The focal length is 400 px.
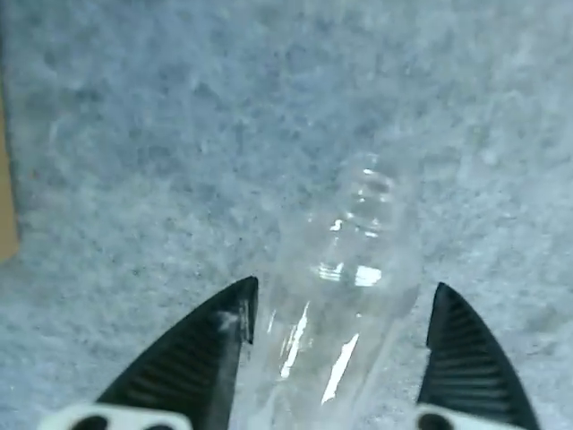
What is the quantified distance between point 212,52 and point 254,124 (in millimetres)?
22

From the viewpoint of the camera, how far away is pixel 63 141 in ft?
0.418

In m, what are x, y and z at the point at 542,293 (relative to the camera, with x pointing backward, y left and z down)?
(-0.138, -0.084, 0.027)

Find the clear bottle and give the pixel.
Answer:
[349,270]

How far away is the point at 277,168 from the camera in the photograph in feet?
0.410

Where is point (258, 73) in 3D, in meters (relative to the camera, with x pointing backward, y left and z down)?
(-0.111, 0.011, -0.039)

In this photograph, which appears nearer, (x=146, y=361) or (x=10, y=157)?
(x=146, y=361)

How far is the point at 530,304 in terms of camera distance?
14.1 centimetres

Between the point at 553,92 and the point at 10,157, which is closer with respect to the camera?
the point at 553,92

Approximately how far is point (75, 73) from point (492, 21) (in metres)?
0.113

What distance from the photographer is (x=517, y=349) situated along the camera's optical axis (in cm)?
15.2

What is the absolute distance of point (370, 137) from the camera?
11.7cm

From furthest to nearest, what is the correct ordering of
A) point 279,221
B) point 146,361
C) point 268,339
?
point 268,339 → point 279,221 → point 146,361

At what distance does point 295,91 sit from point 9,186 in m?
0.100

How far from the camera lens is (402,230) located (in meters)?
0.132

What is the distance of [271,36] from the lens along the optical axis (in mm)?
106

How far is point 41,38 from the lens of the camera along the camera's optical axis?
113 millimetres
